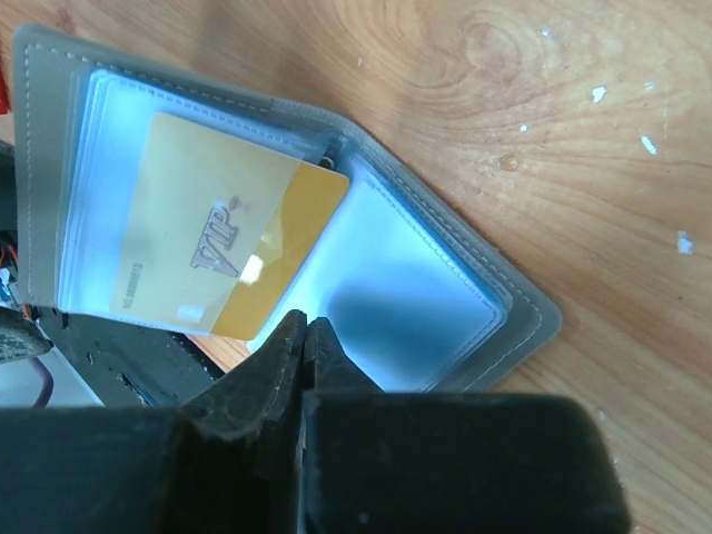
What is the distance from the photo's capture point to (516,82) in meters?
0.108

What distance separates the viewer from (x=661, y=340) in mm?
108

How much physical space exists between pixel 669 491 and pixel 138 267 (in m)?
0.152

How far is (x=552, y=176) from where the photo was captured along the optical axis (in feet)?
0.361

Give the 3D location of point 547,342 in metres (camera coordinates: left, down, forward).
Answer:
(-0.048, 0.019, 0.123)

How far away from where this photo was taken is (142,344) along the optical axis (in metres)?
0.264

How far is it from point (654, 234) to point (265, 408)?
0.086 metres

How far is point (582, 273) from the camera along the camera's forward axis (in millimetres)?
113

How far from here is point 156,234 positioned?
0.436 feet

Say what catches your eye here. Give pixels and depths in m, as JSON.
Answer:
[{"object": "gold credit card", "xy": [216, 239], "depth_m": 0.136}, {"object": "card holder", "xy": [527, 323], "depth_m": 0.119}]

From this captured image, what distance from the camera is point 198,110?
0.362ft

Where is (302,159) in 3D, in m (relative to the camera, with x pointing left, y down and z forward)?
(0.014, -0.028, 0.123)

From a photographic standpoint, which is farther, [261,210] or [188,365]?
[188,365]

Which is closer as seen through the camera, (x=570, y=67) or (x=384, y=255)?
(x=570, y=67)

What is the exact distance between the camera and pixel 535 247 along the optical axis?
0.118 m

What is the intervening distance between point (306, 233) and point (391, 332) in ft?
0.126

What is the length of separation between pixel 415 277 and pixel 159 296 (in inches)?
3.22

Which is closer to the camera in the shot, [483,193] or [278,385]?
[278,385]
